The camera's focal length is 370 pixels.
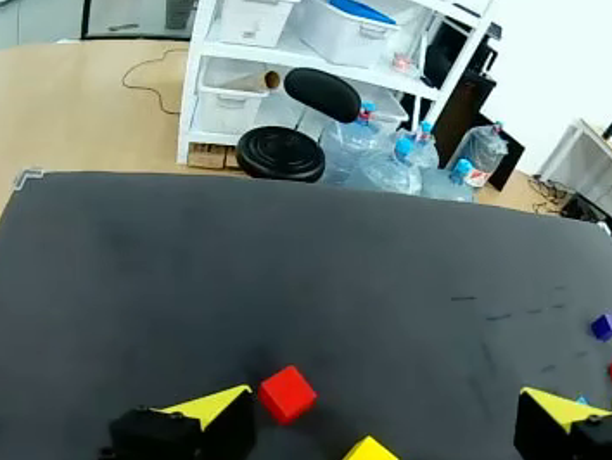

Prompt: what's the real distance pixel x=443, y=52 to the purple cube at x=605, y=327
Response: 1.71 m

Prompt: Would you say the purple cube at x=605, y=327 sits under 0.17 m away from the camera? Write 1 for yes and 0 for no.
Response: 0

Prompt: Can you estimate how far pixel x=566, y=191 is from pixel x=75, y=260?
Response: 3.55 m

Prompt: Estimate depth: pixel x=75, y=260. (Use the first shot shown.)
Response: 0.30 m

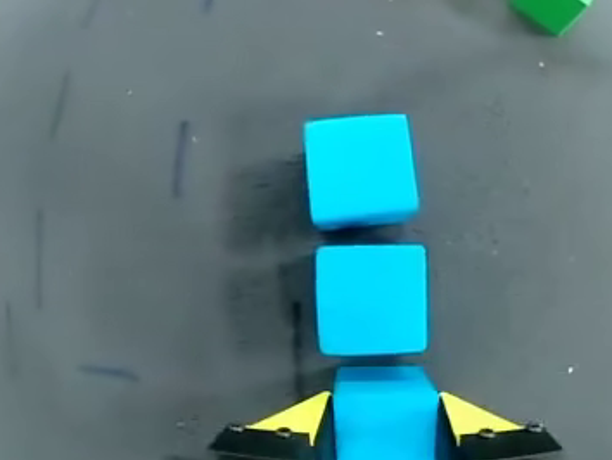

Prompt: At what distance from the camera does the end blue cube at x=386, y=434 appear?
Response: 0.09 m

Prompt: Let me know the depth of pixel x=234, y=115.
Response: 0.14 m

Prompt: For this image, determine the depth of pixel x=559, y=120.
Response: 0.12 m

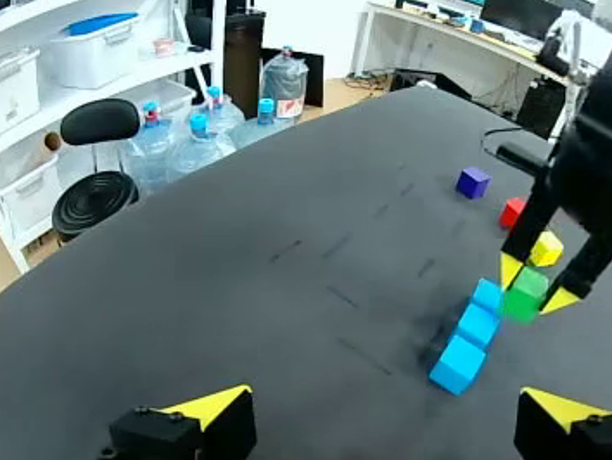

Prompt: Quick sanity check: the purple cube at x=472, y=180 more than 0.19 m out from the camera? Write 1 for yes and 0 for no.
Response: 1

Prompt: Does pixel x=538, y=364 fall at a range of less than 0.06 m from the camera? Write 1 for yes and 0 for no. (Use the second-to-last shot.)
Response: 0

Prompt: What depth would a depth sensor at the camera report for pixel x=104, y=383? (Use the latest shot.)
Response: 0.24 m

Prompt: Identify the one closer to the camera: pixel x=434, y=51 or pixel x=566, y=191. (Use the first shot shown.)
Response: pixel x=434, y=51

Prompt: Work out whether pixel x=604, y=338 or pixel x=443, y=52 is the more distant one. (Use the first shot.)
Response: pixel x=443, y=52

